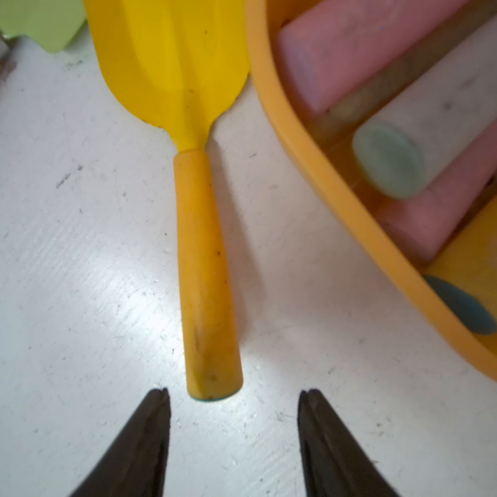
Compared with the fingertips, the yellow shovel located at (171, 52) sits off to the side by 3.3 cm left.
The gripper's remaining advance to be level with the yellow shovel located at (171, 52) is 9.3 cm.
